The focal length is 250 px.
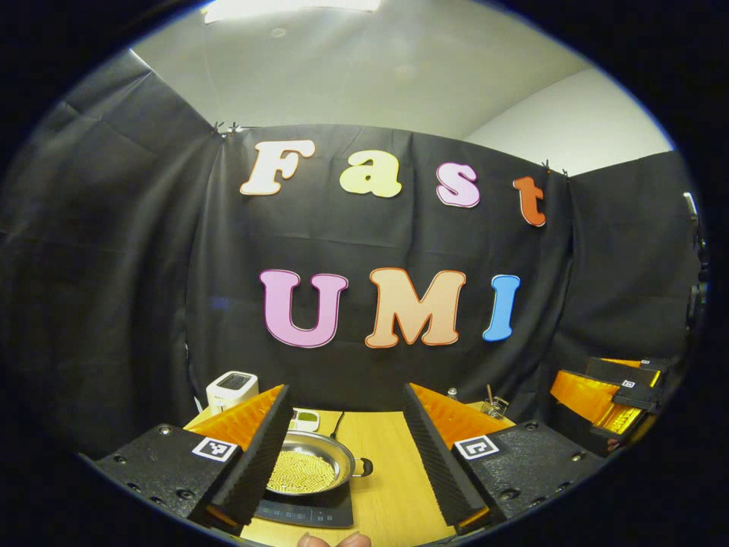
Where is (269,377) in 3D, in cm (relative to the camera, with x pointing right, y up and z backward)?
(-34.4, -43.5, -76.5)

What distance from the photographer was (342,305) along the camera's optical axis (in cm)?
79.8

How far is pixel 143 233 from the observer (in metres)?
0.519

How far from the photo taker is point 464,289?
0.821 m

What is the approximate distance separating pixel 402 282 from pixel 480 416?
0.711m

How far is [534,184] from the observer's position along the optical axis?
0.837 metres

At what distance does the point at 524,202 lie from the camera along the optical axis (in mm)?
841

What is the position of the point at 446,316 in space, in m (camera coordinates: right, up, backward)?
(0.288, -0.167, -0.799)

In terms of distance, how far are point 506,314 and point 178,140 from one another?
146.8 centimetres

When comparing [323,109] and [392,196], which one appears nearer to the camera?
[392,196]

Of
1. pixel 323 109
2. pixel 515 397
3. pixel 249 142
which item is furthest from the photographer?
pixel 323 109

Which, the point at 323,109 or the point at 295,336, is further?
the point at 323,109

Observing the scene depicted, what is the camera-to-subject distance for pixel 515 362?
2.550ft

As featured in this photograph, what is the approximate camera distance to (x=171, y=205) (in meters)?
0.630

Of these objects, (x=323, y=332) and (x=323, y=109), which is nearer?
(x=323, y=332)

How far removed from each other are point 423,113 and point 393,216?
71.08 inches

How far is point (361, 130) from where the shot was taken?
859 mm

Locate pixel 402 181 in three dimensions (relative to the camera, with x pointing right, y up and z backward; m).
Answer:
(0.146, 0.384, -0.836)

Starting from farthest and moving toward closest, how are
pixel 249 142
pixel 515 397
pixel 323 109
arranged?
pixel 323 109, pixel 249 142, pixel 515 397

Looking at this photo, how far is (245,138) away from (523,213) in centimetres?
126.1

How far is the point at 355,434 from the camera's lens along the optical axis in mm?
625

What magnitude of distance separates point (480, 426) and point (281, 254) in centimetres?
81.1

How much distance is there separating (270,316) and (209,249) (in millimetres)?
374
